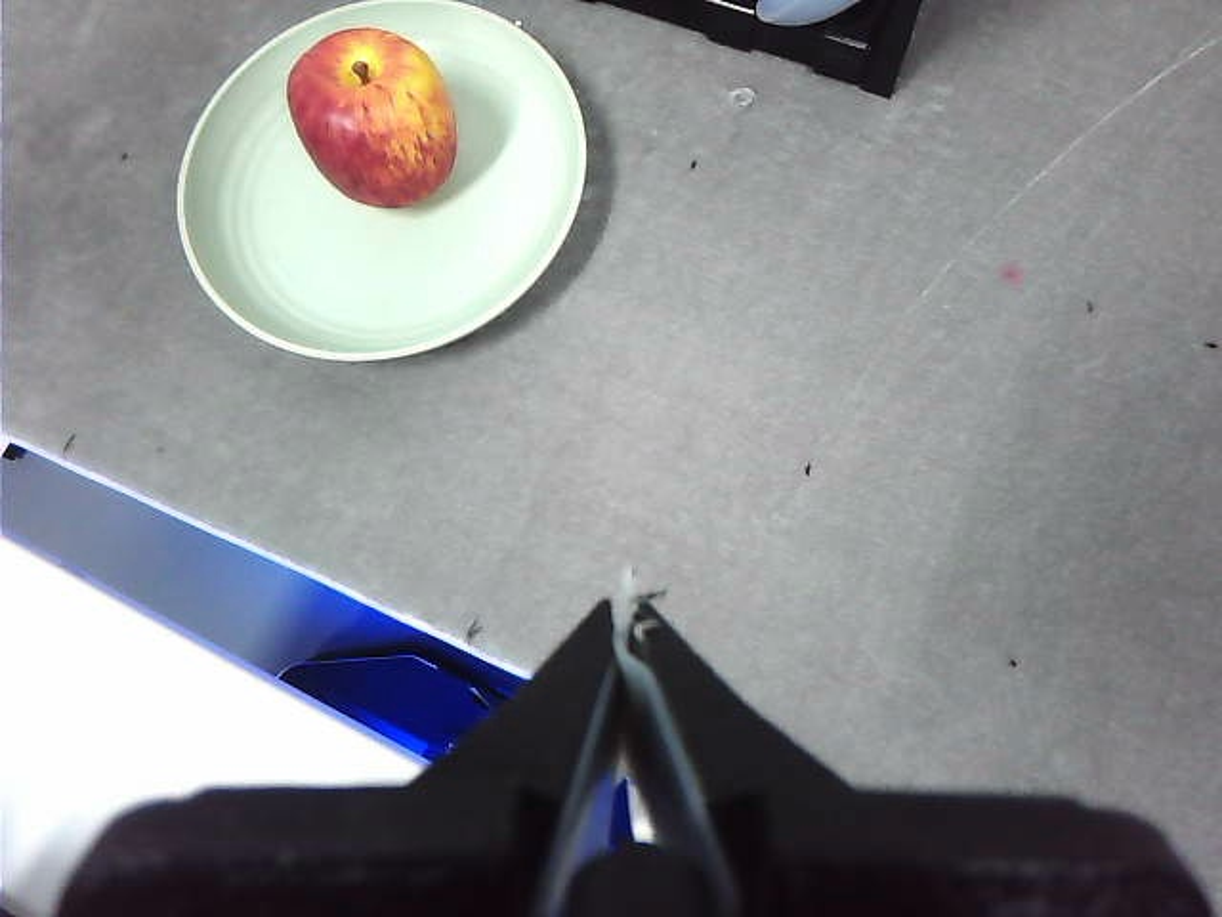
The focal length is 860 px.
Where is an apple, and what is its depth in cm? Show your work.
Position in the image: (371, 109)
Edges: (301, 141), (445, 94)
Size in pixels = √((445 − 301)² + (141 − 94)²) = 151 px
Real size ≈ 6.7 cm
Distance from the camera = focal length × real size ÷ size in pixels = 860 × 6.7 ÷ 151 = 38.2 cm
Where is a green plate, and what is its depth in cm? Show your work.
Position in the image: (333, 277)
Edges: (180, 180), (583, 180)
Size in pixels = 583 − 180 = 403 px
Real size ≈ 19.6 cm
Distance from the camera = focal length × real size ÷ size in pixels = 860 × 19.6 ÷ 403 = 41.8 cm
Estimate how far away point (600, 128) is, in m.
0.443
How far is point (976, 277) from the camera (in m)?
0.402
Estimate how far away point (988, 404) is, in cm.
38.4
